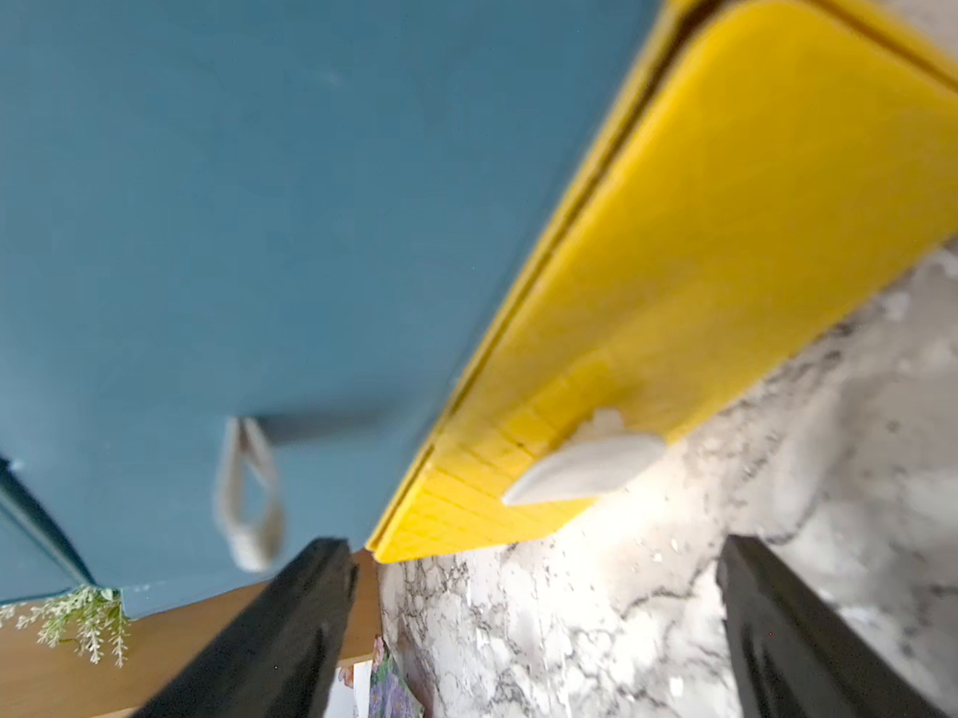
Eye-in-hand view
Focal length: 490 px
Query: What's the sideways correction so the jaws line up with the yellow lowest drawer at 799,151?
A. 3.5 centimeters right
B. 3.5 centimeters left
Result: A
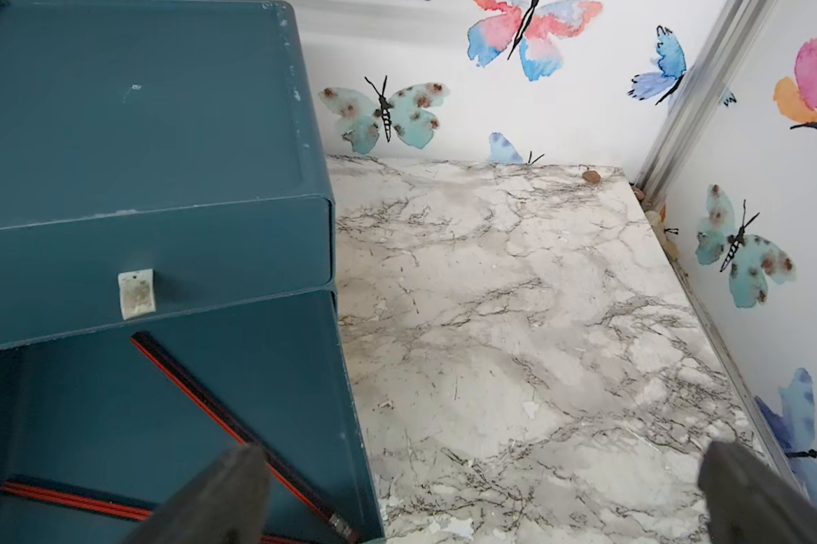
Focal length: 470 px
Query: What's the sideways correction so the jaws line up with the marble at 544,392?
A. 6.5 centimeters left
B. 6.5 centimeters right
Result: B
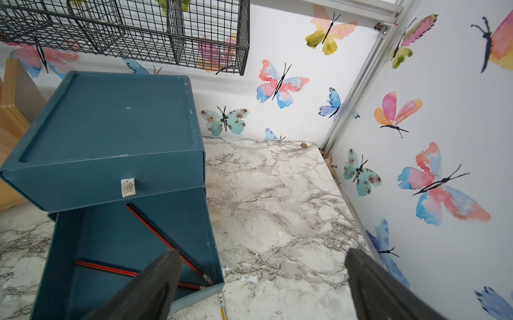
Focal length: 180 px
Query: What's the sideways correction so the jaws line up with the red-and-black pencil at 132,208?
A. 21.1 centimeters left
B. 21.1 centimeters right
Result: A
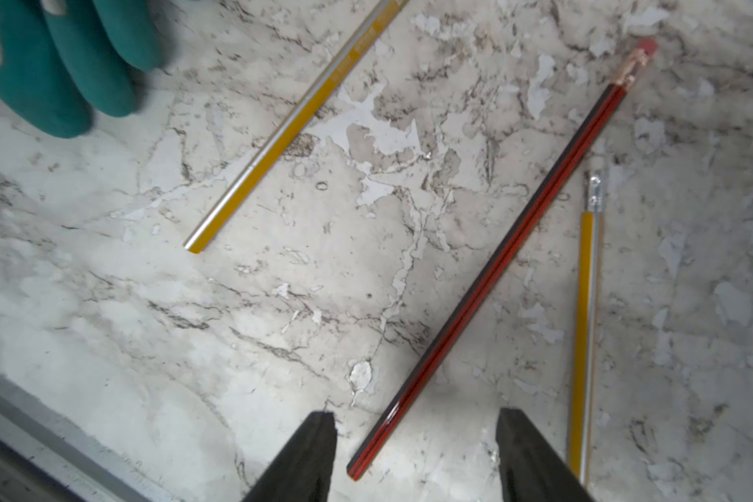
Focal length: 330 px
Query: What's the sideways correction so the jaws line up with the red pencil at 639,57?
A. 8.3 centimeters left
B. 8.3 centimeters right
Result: B
